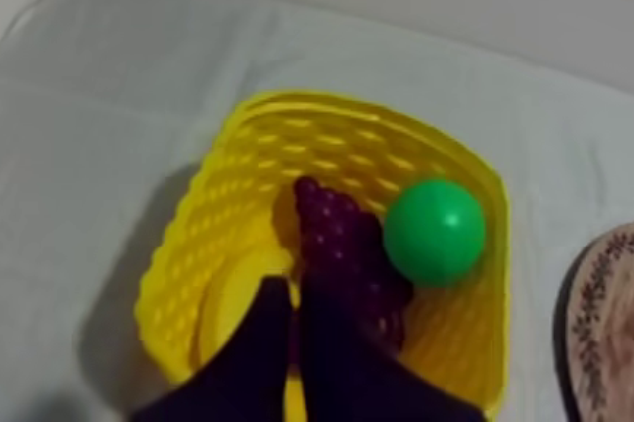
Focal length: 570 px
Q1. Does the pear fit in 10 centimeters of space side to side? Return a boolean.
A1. true

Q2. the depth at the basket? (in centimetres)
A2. 38.4 centimeters

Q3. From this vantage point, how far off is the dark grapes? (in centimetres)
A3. 37.5 centimeters

